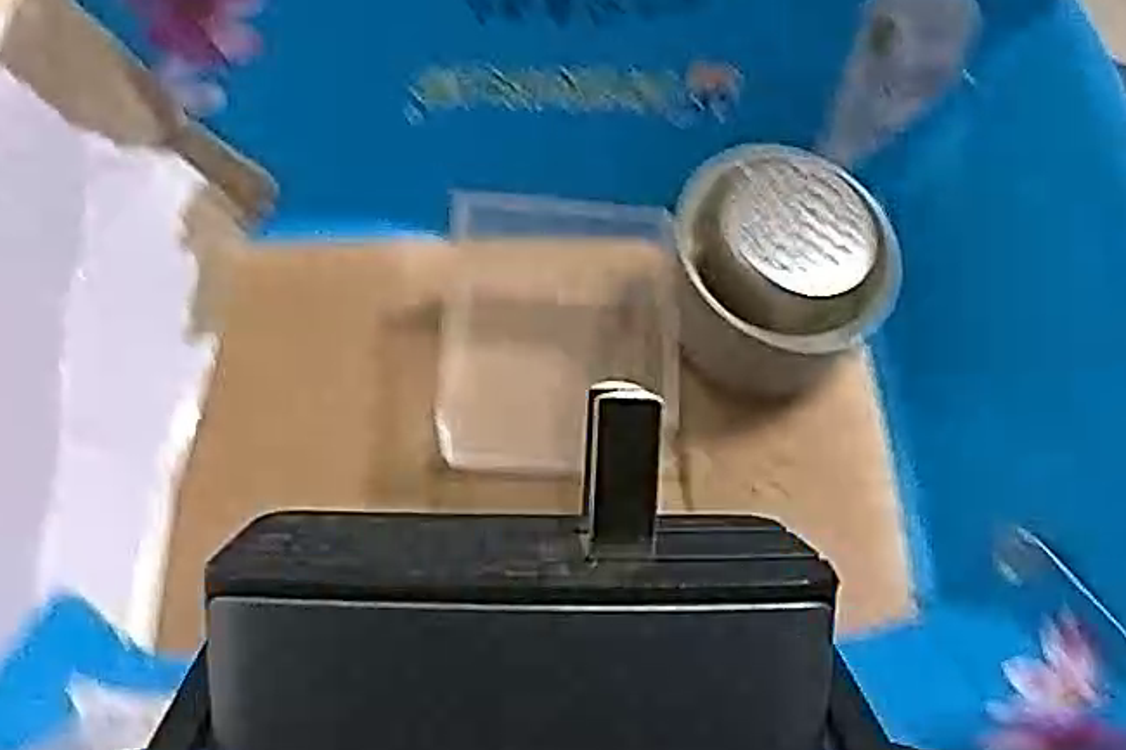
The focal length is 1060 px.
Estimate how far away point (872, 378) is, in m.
0.343
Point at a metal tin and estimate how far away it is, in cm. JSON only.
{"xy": [785, 248], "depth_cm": 30.1}
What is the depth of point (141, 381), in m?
0.318
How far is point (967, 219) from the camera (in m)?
0.320
